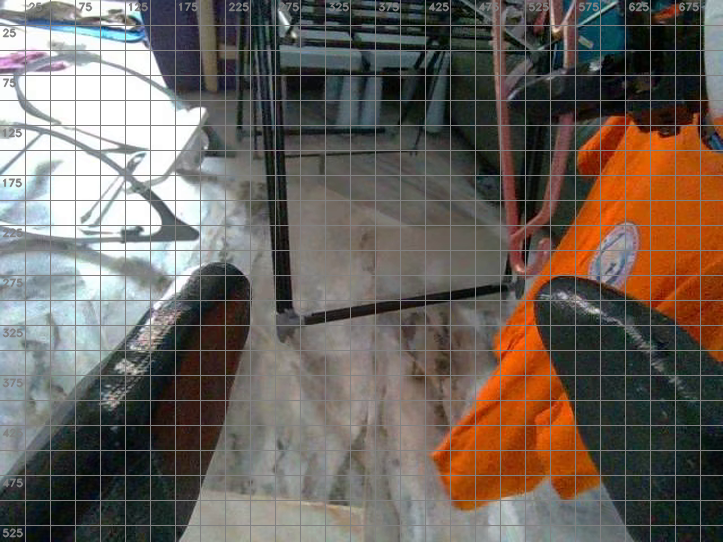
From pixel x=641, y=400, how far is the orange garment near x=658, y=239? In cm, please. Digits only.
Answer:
43
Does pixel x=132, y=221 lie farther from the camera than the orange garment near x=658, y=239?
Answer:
Yes.
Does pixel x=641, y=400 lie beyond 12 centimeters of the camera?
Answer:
No.
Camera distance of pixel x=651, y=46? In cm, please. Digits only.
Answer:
26
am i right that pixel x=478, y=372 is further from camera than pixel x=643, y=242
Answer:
Yes.
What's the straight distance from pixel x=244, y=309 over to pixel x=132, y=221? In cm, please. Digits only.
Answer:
117
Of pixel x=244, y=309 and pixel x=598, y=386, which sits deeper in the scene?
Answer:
pixel x=244, y=309
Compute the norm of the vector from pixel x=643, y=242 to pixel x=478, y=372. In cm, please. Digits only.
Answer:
60
